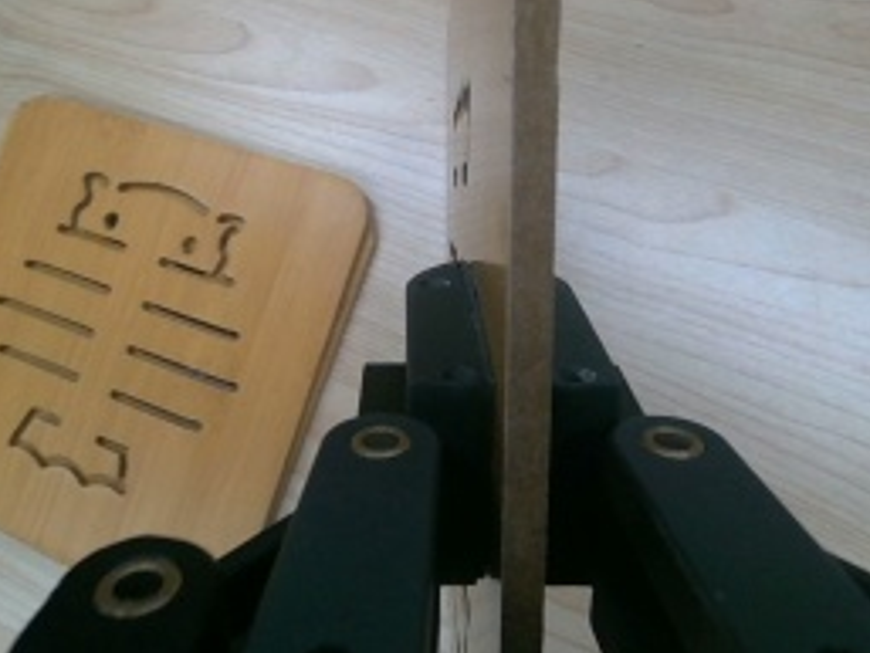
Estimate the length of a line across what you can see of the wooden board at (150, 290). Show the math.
Physical span ≈ 13.9 cm
Edges: (50, 551), (208, 141)
Span in the image = sqrt((208 - 50)^2 + (551 - 141)^2) = 439 px
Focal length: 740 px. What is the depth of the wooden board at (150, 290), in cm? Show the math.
Distance from the camera = focal length * physical span / span in the image = 740 * 13.9 / 439 = 23.4 cm
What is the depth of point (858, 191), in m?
0.204
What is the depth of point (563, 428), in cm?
7.8
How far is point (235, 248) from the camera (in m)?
0.234
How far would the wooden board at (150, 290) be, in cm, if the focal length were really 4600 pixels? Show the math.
Distance from the camera = focal length * physical span / span in the image = 4600 * 13.9 / 439 = 145.6 cm
